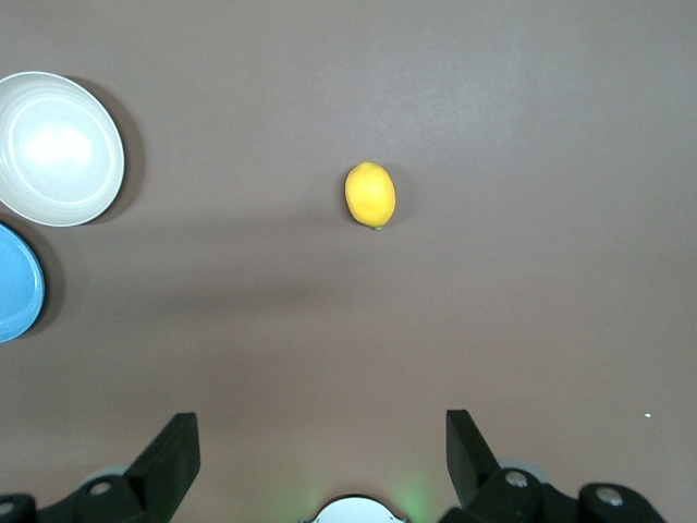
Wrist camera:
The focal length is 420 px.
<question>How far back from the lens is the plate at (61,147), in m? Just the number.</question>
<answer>0.564</answer>
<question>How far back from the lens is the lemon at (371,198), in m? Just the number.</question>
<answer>0.534</answer>
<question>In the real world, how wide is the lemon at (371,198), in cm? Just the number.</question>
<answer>6.0</answer>
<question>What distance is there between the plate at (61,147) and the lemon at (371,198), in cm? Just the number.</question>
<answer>42.5</answer>
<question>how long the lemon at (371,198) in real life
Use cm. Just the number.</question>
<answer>8.9</answer>
